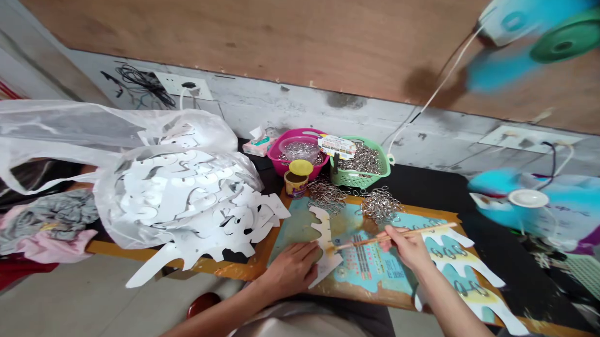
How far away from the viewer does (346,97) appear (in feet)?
1.57

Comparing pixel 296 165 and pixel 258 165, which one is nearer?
pixel 296 165

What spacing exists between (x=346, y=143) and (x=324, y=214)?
0.34 meters

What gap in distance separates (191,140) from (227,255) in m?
0.42

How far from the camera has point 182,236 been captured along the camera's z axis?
0.35 meters

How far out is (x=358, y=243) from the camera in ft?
1.04

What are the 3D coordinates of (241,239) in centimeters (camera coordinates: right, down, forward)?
(-13.9, 23.1, 38.6)

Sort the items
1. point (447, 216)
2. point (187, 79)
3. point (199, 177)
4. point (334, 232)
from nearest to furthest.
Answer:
1. point (199, 177)
2. point (334, 232)
3. point (447, 216)
4. point (187, 79)

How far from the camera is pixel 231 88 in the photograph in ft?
1.84

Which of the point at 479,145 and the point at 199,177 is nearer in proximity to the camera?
the point at 199,177

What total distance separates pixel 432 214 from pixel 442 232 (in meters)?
0.07

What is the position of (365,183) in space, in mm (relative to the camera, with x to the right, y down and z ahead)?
(220, 67, 489)

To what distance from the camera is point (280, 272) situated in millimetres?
294

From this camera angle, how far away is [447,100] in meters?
0.40

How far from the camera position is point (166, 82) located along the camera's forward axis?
0.59 metres

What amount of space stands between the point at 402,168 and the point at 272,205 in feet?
3.78

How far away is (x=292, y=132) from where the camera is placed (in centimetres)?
61.7

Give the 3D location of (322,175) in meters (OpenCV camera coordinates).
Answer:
(0.088, 0.033, 0.567)

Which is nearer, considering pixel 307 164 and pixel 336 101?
pixel 307 164

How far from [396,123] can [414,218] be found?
429 millimetres

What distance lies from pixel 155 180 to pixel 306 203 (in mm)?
353

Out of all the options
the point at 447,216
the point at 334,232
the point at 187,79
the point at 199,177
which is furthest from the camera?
the point at 187,79

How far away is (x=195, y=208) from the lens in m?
0.34
